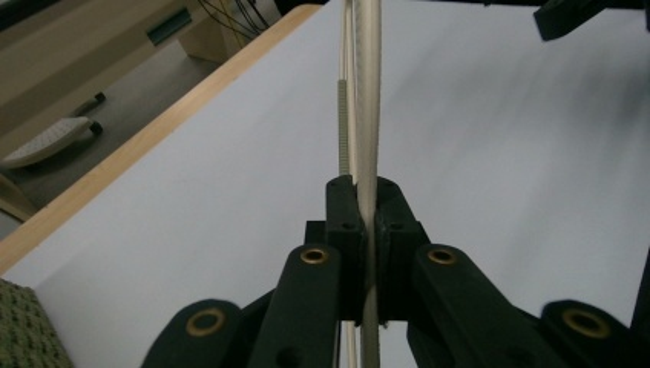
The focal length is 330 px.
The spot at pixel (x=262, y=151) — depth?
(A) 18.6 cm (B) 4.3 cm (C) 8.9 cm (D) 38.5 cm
D

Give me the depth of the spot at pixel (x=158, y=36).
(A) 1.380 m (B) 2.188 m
A

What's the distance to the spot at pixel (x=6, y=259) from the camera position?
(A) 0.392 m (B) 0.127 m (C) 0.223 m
A

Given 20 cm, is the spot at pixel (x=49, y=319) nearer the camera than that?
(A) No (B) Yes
A

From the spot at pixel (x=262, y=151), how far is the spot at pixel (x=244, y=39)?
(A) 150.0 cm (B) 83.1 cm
A

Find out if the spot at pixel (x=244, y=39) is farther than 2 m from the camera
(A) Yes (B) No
B

